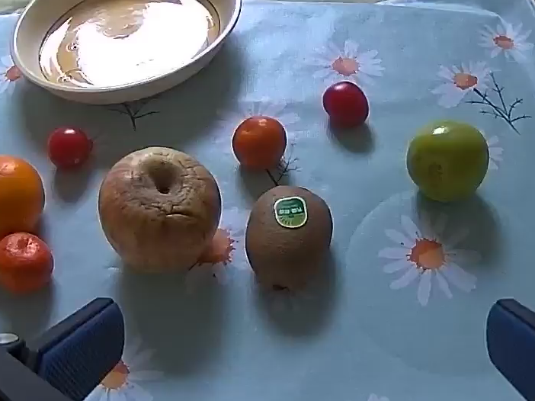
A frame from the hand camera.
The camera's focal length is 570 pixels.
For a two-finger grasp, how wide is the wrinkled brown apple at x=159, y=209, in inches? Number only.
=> 2.8
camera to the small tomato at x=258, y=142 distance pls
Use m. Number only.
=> 0.378
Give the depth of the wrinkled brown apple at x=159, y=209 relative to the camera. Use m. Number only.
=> 0.305
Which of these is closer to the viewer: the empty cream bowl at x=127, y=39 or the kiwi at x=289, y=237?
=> kiwi
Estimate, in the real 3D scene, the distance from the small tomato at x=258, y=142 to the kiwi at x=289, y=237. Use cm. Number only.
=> 8.9
